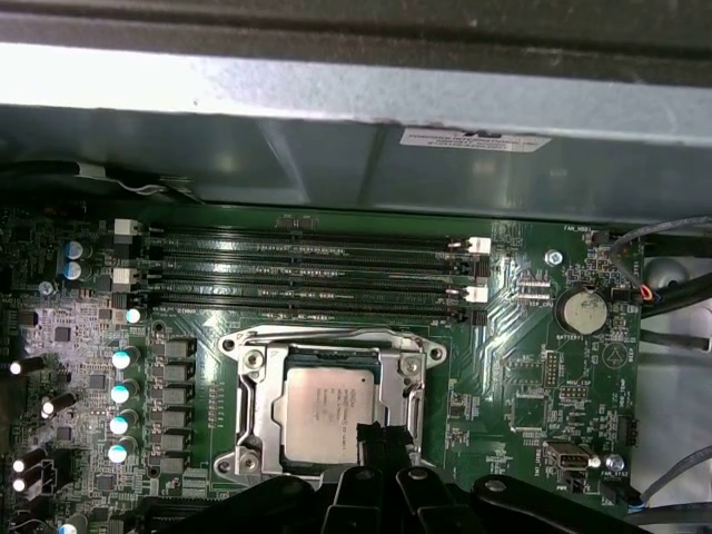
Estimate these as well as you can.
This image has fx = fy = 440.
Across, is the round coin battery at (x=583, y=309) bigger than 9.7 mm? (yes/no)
Yes.
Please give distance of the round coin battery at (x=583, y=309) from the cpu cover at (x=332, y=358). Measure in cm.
Roughly 11.6 cm.
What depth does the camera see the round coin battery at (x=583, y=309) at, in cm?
Roughly 19.8 cm.
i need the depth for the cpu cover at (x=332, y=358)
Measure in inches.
Roughly 7.8 in.
